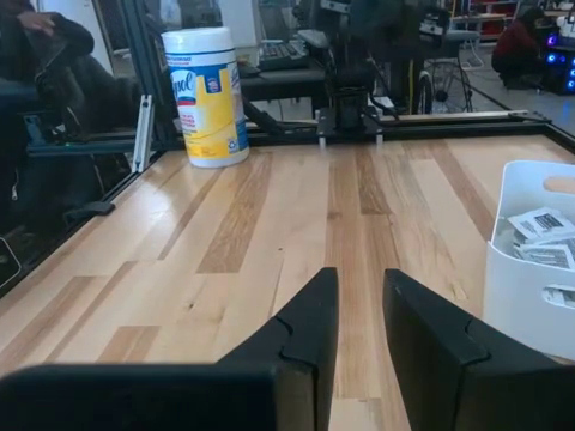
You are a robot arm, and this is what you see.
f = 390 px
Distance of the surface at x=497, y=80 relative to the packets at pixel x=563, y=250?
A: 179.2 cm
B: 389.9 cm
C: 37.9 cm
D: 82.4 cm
B: 389.9 cm
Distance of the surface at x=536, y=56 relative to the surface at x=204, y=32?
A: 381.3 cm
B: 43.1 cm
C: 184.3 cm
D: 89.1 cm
A: 381.3 cm
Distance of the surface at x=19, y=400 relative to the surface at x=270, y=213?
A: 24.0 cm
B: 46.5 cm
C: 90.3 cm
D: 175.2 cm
B: 46.5 cm
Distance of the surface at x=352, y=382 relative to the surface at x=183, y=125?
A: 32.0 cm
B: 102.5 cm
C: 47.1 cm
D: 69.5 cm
C: 47.1 cm
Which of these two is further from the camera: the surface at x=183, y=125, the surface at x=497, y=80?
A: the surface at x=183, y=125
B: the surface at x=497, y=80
B: the surface at x=497, y=80
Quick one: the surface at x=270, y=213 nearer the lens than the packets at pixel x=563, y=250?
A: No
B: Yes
A: No
